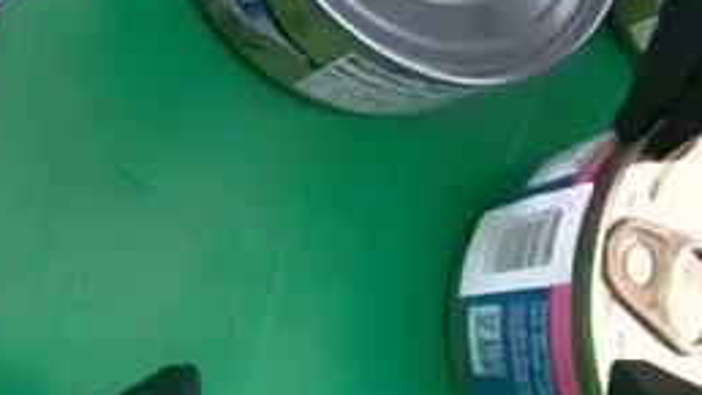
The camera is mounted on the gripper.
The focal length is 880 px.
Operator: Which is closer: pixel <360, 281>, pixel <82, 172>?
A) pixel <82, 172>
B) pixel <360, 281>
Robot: A
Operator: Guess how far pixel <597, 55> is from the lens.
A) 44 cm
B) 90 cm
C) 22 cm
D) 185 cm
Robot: C
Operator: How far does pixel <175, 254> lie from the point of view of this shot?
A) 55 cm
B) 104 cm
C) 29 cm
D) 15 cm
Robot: D
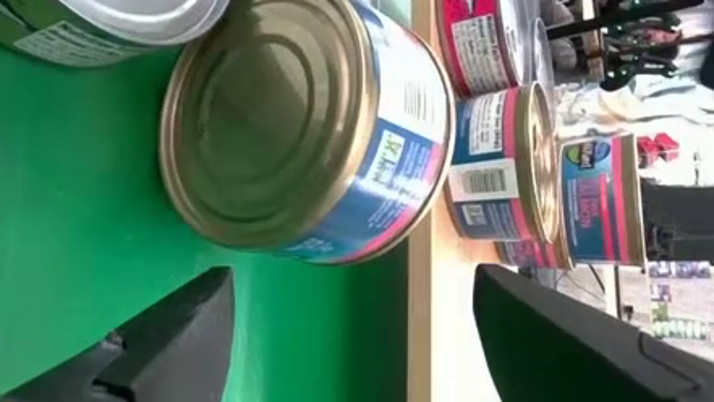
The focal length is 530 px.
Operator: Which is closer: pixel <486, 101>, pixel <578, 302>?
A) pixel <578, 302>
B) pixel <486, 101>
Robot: A
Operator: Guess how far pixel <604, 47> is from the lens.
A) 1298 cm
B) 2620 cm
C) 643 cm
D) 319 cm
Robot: D
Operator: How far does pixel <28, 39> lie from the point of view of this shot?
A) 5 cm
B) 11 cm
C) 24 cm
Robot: B
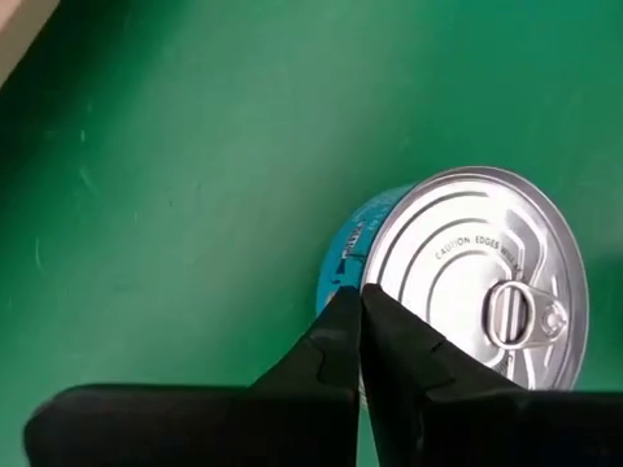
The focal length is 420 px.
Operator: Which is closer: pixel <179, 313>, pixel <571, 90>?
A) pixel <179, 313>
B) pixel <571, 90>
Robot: A
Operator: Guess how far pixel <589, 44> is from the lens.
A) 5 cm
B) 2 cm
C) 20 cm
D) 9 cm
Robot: C
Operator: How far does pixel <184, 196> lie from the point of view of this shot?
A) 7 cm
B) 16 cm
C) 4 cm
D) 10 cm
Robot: B
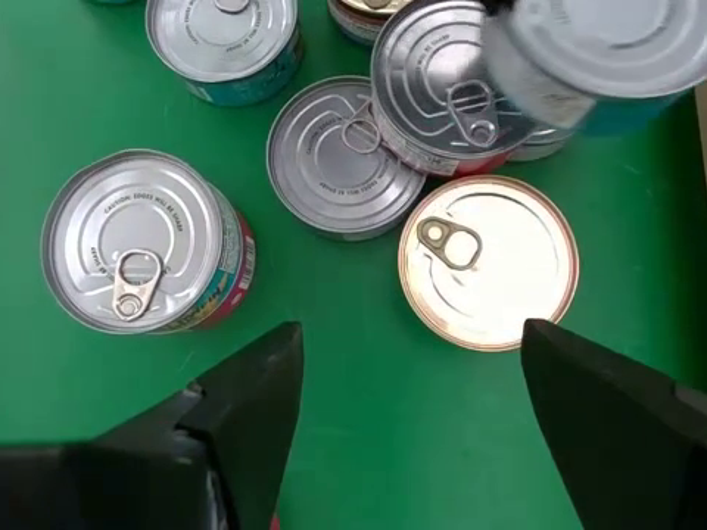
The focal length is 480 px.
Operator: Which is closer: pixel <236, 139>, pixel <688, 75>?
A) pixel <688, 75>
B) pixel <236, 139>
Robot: A
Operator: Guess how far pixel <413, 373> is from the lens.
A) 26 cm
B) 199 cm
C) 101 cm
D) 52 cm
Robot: A
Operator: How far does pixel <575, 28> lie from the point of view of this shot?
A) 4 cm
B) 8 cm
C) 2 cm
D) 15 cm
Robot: D
